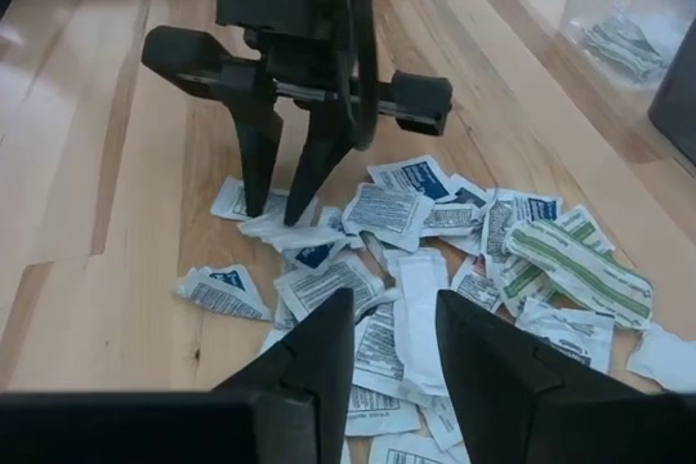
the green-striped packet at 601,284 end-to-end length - 0.084 meters
